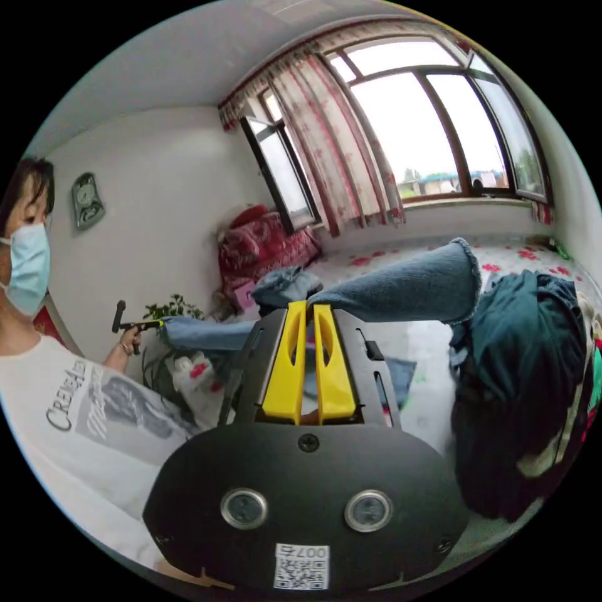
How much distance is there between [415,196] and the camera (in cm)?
164.6

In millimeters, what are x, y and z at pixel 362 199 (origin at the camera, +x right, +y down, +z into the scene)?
(734, -1318, 1855)

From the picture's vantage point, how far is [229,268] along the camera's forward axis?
6.393 ft

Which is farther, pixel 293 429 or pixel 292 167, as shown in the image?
pixel 292 167

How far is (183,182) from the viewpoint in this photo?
4.915ft

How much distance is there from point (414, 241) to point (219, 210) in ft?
7.97

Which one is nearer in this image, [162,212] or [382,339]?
[382,339]

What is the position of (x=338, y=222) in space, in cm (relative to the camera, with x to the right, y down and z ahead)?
(46.2, -110.1, 212.1)

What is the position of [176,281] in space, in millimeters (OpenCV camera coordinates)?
(-1416, -293, 1668)

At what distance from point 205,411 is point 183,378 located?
0.49m

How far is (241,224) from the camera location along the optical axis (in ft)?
6.00

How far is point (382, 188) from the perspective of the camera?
166.1cm

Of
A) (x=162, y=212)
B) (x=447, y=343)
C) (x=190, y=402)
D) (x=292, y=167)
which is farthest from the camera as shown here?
(x=292, y=167)

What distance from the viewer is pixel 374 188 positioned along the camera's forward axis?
171.7 cm

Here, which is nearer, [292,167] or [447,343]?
[447,343]

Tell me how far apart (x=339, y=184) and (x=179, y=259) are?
2112 millimetres

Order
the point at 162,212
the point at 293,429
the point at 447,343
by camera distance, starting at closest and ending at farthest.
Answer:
the point at 293,429
the point at 447,343
the point at 162,212

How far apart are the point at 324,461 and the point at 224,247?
2.18m

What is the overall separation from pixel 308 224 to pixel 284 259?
2.345 feet

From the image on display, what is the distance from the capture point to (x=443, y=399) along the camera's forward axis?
1.524 ft

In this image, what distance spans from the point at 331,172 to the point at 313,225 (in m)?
0.79

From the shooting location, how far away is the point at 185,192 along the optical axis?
154.6 cm

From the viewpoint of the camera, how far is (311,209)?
7.578 ft
